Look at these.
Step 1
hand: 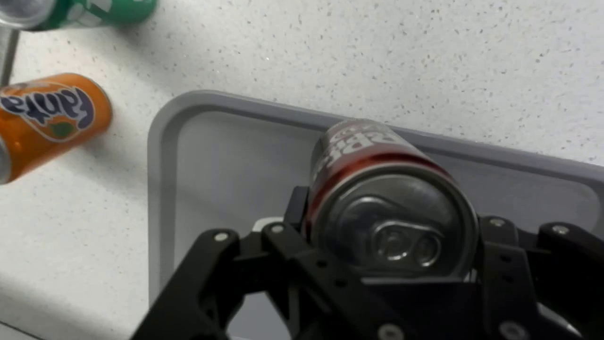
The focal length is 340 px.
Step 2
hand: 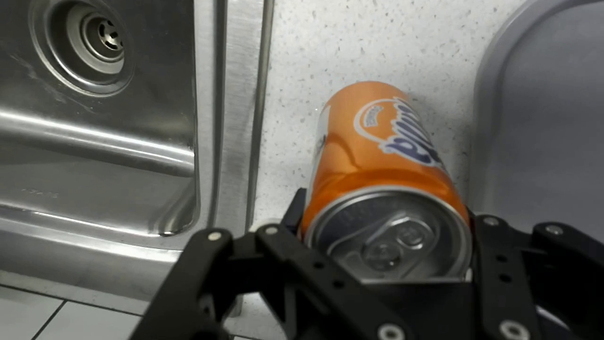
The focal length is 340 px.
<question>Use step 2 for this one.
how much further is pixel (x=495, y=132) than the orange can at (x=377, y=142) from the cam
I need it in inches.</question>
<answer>3.7 inches</answer>
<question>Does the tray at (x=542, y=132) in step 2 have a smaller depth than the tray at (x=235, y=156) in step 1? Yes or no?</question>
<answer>Yes</answer>
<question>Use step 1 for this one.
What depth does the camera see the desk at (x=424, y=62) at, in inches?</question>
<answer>10.3 inches</answer>
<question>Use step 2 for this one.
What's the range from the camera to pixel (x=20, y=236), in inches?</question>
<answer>13.9 inches</answer>
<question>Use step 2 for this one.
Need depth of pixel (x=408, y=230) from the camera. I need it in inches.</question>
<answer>4.8 inches</answer>
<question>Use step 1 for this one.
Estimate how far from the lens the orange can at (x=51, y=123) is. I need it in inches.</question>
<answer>9.2 inches</answer>
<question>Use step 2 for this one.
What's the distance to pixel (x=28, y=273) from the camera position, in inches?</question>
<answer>15.2 inches</answer>
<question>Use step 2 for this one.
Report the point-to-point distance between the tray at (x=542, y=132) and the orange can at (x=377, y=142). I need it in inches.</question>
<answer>6.3 inches</answer>
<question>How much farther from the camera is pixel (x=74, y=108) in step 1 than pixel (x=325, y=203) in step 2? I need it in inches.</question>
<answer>5.2 inches</answer>
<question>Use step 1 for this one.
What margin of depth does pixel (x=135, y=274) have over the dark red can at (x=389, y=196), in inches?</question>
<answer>9.7 inches</answer>
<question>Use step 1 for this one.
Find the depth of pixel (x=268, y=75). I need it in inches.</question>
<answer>10.8 inches</answer>
